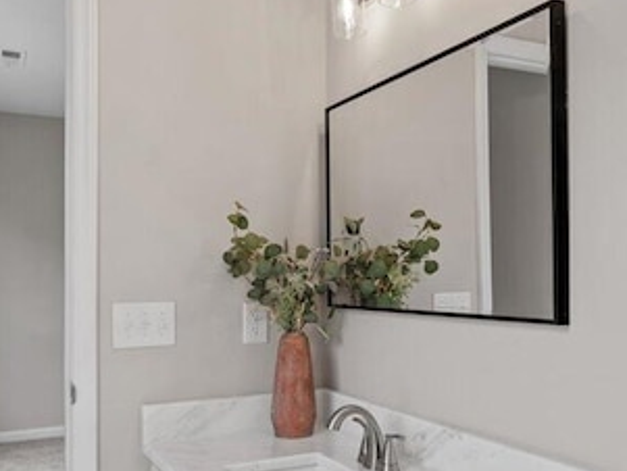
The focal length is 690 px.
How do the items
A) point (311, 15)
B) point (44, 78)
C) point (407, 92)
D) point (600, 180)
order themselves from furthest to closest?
1. point (44, 78)
2. point (311, 15)
3. point (407, 92)
4. point (600, 180)

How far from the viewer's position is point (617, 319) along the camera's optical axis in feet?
3.89

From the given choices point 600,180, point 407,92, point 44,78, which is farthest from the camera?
point 44,78

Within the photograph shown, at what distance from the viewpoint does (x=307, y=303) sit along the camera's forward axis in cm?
193

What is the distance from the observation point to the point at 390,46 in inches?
75.0

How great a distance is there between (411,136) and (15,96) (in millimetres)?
3993

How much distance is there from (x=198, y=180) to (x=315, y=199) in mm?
381

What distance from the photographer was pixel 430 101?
5.60 feet

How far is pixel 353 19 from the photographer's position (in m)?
1.89

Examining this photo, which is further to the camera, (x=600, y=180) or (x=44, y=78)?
(x=44, y=78)

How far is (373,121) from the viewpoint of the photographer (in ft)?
6.33

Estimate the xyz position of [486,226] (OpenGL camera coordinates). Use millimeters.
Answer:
(386, 19, -1518)

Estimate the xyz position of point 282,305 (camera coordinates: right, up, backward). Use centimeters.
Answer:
(-8, -20, -189)

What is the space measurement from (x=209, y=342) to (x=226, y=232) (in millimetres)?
330

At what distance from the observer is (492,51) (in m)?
1.51

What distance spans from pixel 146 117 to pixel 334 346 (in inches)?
34.3

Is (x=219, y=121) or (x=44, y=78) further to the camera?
(x=44, y=78)

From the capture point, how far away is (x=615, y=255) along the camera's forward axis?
120cm

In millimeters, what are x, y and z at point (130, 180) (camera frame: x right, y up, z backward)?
(-502, 148, -1939)

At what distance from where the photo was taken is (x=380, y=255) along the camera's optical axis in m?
1.84

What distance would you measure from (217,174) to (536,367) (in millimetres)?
1102

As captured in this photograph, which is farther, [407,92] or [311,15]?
[311,15]

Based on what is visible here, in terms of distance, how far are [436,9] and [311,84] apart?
577 mm
